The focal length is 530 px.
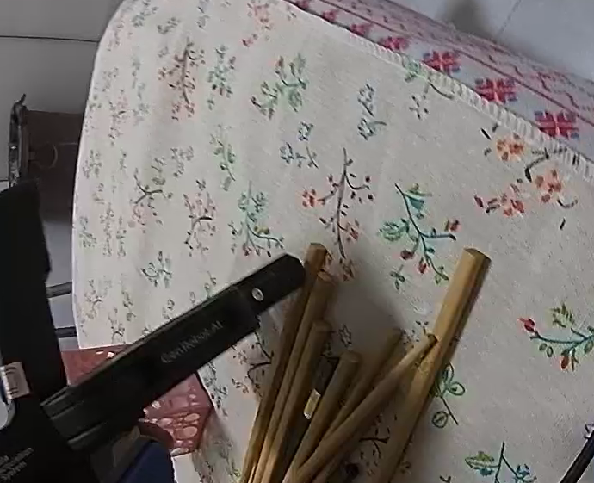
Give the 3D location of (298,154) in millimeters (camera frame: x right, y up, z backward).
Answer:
(0, 45, -275)

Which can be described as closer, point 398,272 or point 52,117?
point 398,272

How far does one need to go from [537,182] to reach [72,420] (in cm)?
17.8

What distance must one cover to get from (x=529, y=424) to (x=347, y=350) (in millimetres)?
101

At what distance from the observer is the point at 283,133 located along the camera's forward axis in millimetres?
283

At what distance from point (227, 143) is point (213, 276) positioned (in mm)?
90

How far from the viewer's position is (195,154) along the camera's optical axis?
377 mm

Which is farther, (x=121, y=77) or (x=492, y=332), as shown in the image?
(x=121, y=77)

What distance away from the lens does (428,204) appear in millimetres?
205

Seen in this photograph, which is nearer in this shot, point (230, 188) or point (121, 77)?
point (230, 188)

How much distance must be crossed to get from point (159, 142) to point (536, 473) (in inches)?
13.96

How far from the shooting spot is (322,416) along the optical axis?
259 millimetres

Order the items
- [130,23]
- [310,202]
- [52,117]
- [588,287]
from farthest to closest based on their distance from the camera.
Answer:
[52,117] → [130,23] → [310,202] → [588,287]

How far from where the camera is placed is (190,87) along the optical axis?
381mm

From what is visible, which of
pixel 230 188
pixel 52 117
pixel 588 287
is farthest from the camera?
pixel 52 117

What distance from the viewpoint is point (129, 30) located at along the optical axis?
485mm

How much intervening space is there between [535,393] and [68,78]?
134.1cm

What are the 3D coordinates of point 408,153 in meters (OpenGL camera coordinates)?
(0.045, 0.036, -0.212)

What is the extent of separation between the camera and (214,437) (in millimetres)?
377

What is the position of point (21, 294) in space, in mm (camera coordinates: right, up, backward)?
(-103, -17, -178)

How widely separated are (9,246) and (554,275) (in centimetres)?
19.6

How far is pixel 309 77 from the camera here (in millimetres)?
258

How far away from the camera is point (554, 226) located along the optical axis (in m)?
0.160
